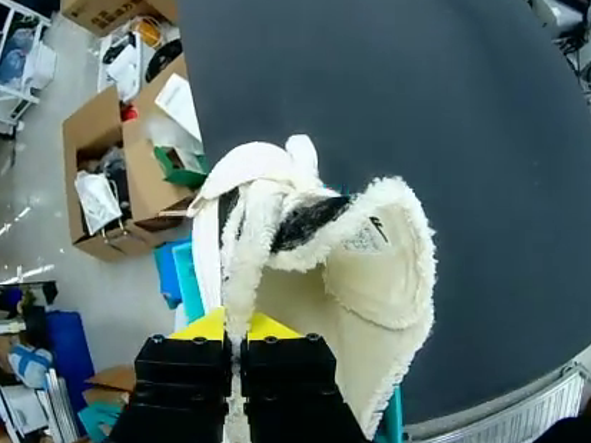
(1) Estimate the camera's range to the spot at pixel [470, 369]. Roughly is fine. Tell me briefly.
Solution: About 36 cm.
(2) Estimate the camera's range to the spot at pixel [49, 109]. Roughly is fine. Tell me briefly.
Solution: About 180 cm.
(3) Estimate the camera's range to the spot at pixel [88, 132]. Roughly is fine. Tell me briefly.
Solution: About 114 cm.
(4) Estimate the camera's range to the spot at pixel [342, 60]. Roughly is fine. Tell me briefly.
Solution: About 42 cm.
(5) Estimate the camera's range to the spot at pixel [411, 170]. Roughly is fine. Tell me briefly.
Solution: About 40 cm.
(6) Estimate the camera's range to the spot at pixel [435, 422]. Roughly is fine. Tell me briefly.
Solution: About 37 cm.
